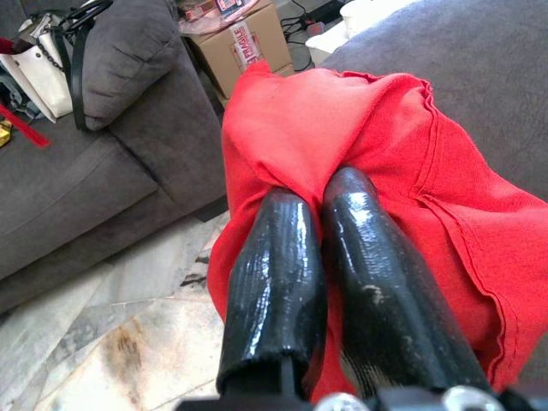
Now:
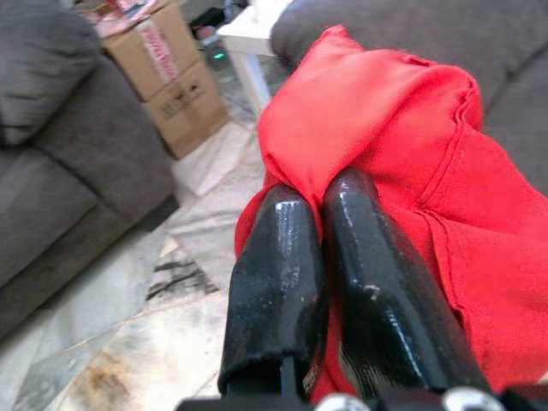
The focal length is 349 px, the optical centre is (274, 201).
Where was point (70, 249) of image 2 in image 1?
[129, 223]
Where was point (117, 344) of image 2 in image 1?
[146, 317]
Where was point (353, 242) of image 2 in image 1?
on the gripper
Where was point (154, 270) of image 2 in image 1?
[195, 260]
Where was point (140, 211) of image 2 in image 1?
[195, 203]
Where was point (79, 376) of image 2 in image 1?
[112, 331]
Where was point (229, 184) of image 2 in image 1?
hidden
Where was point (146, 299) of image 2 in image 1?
[181, 285]
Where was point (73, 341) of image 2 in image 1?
[117, 299]
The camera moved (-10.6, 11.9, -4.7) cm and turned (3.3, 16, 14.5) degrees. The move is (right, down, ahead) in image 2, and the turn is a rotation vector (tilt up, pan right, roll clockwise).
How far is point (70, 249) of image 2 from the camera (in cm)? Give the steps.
In image 1: (129, 223)
Lens distortion: small
Without the rotation = (129, 223) rotated by (-3.3, -16, -14.5) degrees = (11, 305)
Parallax in x = 11 - 70 = -59 px
Pixels from centre = 11 - 274 = -263 px
Depth = (focal length * move right - pixels from centre * move ahead) / parallax = (349 * (-10.6) - (-263) * (-4.7)) / (-59) = (-3699.4 - 1236.1) / (-59) = -4935.5 / (-59) = 83.7 cm
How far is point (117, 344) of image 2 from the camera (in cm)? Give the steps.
In image 1: (146, 317)
Lens distortion: small
Without the rotation = (146, 317) rotated by (-3.3, -16, -14.5) degrees = (60, 406)
Parallax in y = 406 - 344 = 62 px
Pixels from centre = 406 - 201 = 205 px
Depth = (focal length * move down - pixels from centre * move ahead) / parallax = (349 * 11.9 - 205 * (-4.7)) / 62 = (4153.1 - (-963.5)) / 62 = 5116.6 / 62 = 82.5 cm
